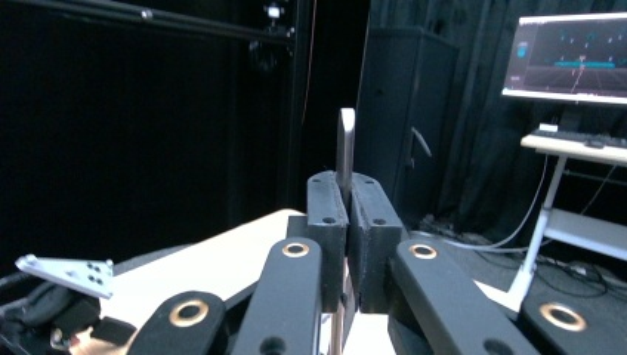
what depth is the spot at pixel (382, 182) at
About 1.60 metres.
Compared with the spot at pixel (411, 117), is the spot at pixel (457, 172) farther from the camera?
Yes.
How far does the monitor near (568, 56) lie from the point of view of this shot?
About 1.38 metres.
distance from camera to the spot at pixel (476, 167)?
About 1.91 metres.
